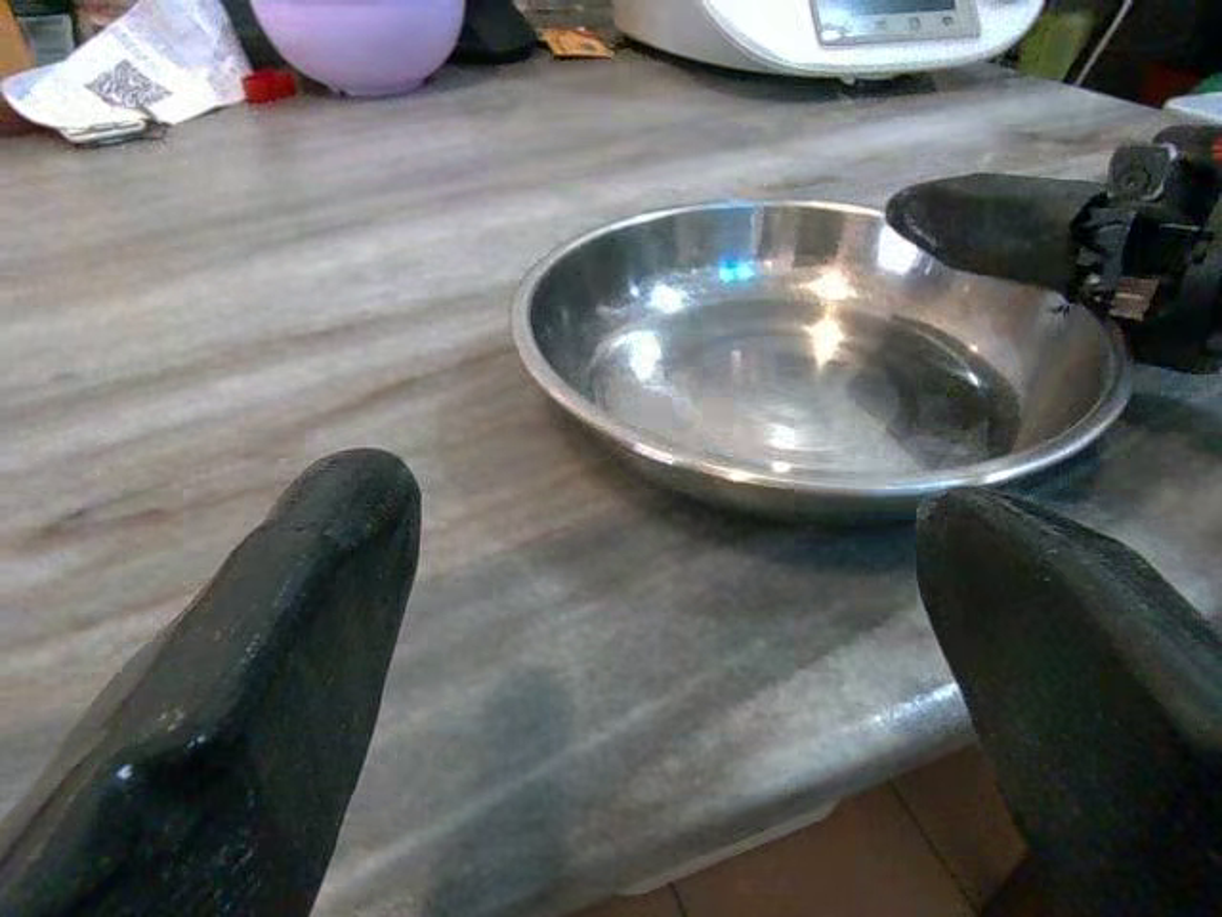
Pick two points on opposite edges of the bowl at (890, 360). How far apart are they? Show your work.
Actual size ~ 14.4 cm
Edge pixels: (522, 360), (1129, 360)
Size in the image = 1129 - 522 = 607 px
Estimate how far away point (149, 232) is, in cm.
33.5
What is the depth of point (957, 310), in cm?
24.3
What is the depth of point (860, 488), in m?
0.15
